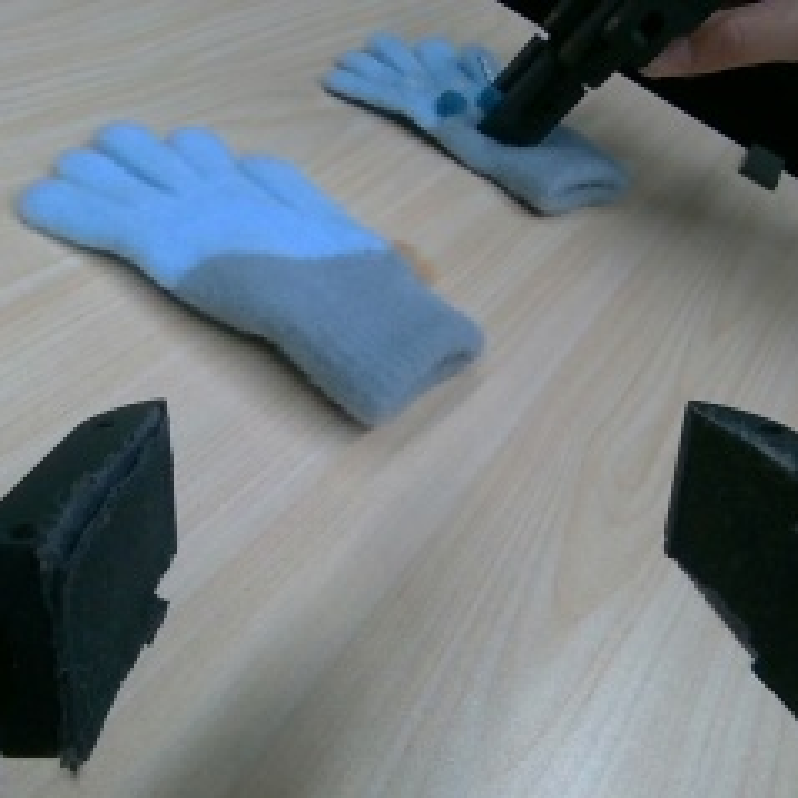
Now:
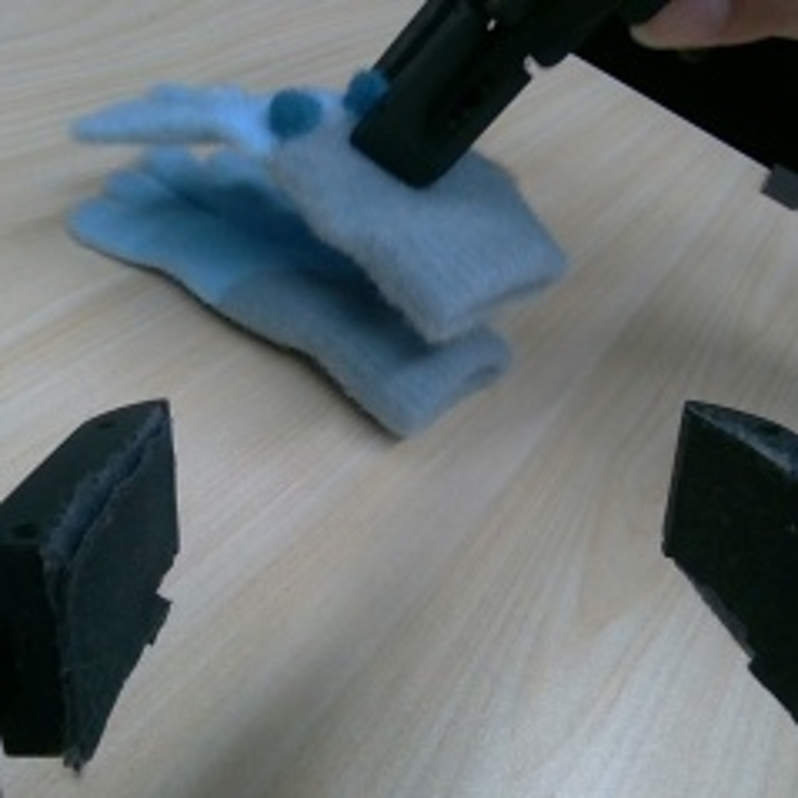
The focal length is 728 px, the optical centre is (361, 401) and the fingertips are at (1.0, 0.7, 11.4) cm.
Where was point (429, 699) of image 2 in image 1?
[397, 700]
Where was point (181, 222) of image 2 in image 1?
[138, 204]
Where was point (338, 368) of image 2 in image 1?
[302, 356]
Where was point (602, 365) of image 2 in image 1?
[578, 349]
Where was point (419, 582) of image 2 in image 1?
[387, 578]
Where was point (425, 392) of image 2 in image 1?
[393, 380]
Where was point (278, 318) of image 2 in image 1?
[239, 304]
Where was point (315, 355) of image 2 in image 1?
[278, 342]
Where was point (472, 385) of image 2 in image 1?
[443, 372]
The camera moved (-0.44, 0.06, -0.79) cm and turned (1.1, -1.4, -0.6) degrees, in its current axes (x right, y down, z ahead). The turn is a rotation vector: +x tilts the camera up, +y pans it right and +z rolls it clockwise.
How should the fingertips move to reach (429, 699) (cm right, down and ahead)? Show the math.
Match in image 1: (397, 700)
Lens distortion: small
Without the rotation = (397, 700) rotated by (-1.1, 1.4, 0.6) degrees = (412, 717)
Disparity in y = 717 - 699 = 18 px
Pixels from centre = 717 - 401 = 316 px
Depth = (focal length * move down - pixels from centre * move ahead) / disparity = (728 * 0.06 - 316 * (-0.79)) / 18 = (43.68 - (-249.64)) / 18 = 293.32 / 18 = 16.3 cm
Right of the camera = (x - centre x) * depth / focal length = (429 - 361) * 16.3 / 728 = 1.5 cm
Down from the camera = (y - centre y) * depth / focal length = (699 - 401) * 16.3 / 728 = 6.7 cm
From the fingertips = (right, down, depth) - fingertips = (1.5, 6.7, 16.3) - (1.0, 0.7, 11.4) = (0.5, 6.0, 4.9) cm
Between the fingers? no
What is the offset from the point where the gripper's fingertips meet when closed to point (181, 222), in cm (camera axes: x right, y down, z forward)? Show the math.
Match in image 1: (138, 204)
Lens distortion: small
Without the rotation = (138, 204) rotated by (-1.1, 1.4, 0.6) degrees = (160, 218)
Disparity in x = 160 - 181 = -21 px
Pixels from centre = 160 - 361 = -201 px
Depth = (focal length * move right - pixels from centre * move ahead) / disparity = (728 * (-0.44) - (-201) * (-0.79)) / (-21) = (-320.32 - 158.79) / (-21) = -479.11 / (-21) = 22.8 cm
Right of the camera = (x - centre x) * depth / focal length = (181 - 361) * 22.8 / 728 = -5.6 cm
Down from the camera = (y - centre y) * depth / focal length = (222 - 401) * 22.8 / 728 = -5.6 cm
From the fingertips = (right, down, depth) - fingertips = (-5.6, -5.6, 22.8) - (1.0, 0.7, 11.4) = (-6.6, -6.3, 11.4) cm
Between the fingers? no
